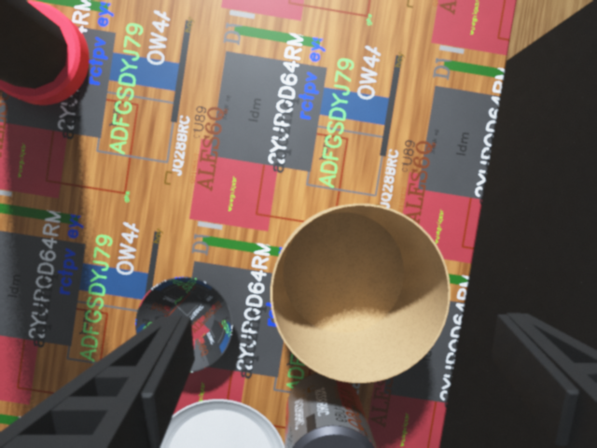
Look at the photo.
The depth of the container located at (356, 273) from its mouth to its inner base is 10.2 cm.
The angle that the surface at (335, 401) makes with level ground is 90°.
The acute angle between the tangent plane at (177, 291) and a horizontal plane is 52°.
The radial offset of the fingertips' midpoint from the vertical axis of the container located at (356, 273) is 4.9 cm.
